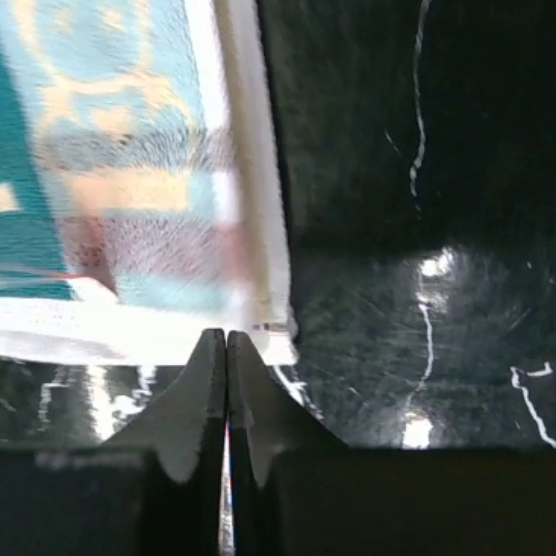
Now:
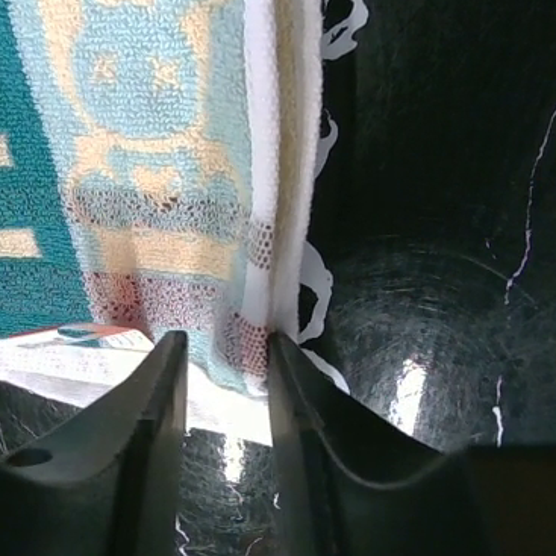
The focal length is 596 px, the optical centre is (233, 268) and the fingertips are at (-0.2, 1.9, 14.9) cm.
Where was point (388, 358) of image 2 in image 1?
[323, 267]
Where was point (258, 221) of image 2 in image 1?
[217, 134]
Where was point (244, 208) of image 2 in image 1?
[195, 129]
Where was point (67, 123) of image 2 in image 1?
[34, 75]
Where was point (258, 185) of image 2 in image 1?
[209, 102]
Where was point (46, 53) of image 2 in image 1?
[14, 12]
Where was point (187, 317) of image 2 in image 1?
[140, 257]
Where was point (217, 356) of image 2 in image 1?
[177, 286]
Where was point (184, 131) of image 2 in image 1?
[130, 70]
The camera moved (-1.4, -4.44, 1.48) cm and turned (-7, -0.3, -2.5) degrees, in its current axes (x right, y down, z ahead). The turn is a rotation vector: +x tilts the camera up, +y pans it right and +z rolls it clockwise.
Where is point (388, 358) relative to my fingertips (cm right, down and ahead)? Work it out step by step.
Match in image 1: (323, 267)
Lens distortion: small
With the camera's turn undone = (323, 267) rotated by (7, 0.3, 2.5) degrees = (328, 198)
Disparity in y = 198 - 358 = -160 px
Pixels from centre = 198 - 268 = -70 px
Depth = (focal length × move down - pixels from centre × move ahead) / disparity = (596 × (-4.44) - (-70) × 1.48) / (-160) = (-2646.24 - (-103.6)) / (-160) = -2542.64 / (-160) = 15.9 cm
Right of the camera = (x - centre x) × depth / focal length = (388 - 233) × 15.9 / 596 = 4.1 cm
Down from the camera = (y - centre y) × depth / focal length = (358 - 268) × 15.9 / 596 = 2.4 cm
From the fingertips = (right, down, depth) - fingertips = (4.1, 2.4, 15.9) - (-0.2, 1.9, 14.9) = (4.3, 0.5, 1.0) cm
Between the fingers? maybe
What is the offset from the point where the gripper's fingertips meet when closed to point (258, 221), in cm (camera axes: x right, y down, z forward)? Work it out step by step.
Match in image 1: (217, 134)
Lens distortion: small
With the camera's turn undone = (217, 134) rotated by (7, 0.3, 2.5) degrees = (227, 54)
Disparity in y = 54 - 221 = -167 px
Pixels from centre = 54 - 268 = -214 px
Depth = (focal length × move down - pixels from centre × move ahead) / disparity = (596 × (-4.44) - (-214) × 1.48) / (-167) = (-2646.24 - (-316.72)) / (-167) = -2329.52 / (-167) = 13.9 cm
Right of the camera = (x - centre x) × depth / focal length = (258 - 233) × 13.9 / 596 = 0.6 cm
Down from the camera = (y - centre y) × depth / focal length = (221 - 268) × 13.9 / 596 = -1.1 cm
From the fingertips = (right, down, depth) - fingertips = (0.6, -1.1, 13.9) - (-0.2, 1.9, 14.9) = (0.8, -3.0, -1.0) cm
Between the fingers? no
